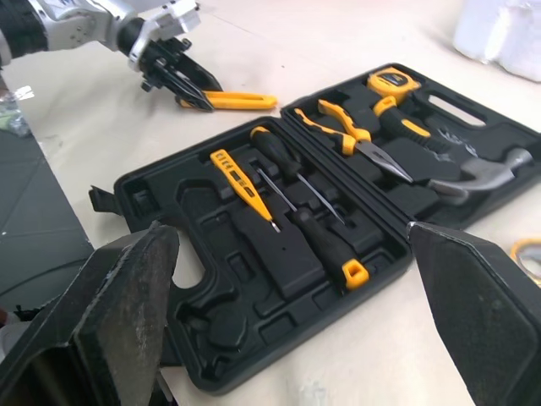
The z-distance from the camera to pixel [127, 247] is 7.5 cm.
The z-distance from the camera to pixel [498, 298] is 6.2 cm.
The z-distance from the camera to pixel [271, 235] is 28.5 cm.
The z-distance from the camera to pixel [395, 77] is 41.8 cm.
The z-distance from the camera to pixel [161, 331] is 8.3 cm.
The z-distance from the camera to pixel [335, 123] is 37.8 cm.
